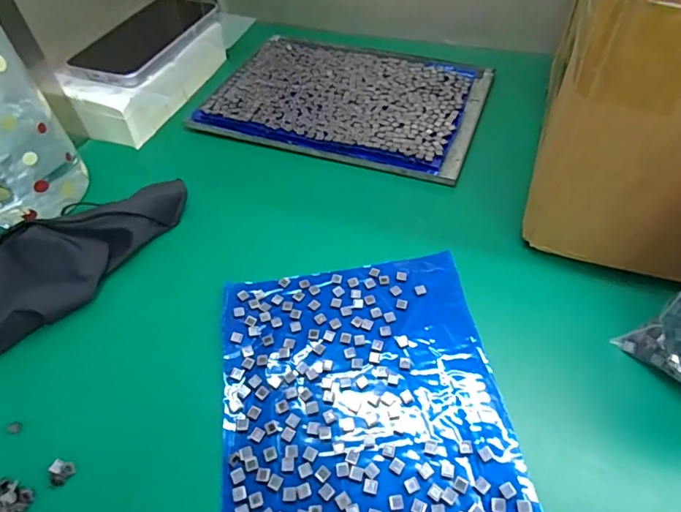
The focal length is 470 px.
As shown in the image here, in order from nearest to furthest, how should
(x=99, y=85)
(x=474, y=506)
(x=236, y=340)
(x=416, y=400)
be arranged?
(x=474, y=506), (x=416, y=400), (x=236, y=340), (x=99, y=85)

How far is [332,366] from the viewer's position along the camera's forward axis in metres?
0.273

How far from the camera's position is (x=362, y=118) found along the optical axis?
41.7 cm

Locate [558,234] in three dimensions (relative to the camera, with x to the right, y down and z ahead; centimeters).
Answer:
(13.9, -1.4, 30.0)

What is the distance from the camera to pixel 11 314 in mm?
282

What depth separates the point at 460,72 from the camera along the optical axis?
46.3 cm

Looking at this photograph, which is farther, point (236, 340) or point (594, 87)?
point (236, 340)

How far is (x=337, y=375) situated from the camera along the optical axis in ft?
0.882

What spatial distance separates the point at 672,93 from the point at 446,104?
22.4 cm

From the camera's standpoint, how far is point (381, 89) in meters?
0.446

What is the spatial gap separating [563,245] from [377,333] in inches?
5.26

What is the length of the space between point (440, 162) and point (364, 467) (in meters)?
0.239

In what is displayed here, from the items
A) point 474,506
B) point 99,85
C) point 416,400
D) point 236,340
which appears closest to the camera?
point 474,506

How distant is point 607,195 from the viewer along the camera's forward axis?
0.884 ft

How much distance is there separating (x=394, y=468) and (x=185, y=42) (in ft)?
1.368

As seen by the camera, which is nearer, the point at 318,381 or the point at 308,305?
the point at 318,381

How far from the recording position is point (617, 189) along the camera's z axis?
26.5cm

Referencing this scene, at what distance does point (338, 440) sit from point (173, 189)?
221 millimetres

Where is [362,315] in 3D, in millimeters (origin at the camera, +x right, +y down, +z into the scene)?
(14, 37, 294)

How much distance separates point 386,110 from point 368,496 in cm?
31.6

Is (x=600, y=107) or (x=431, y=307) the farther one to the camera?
(x=431, y=307)

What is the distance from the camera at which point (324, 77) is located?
465 millimetres

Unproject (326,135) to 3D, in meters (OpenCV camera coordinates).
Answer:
(-0.012, -0.102, 0.403)
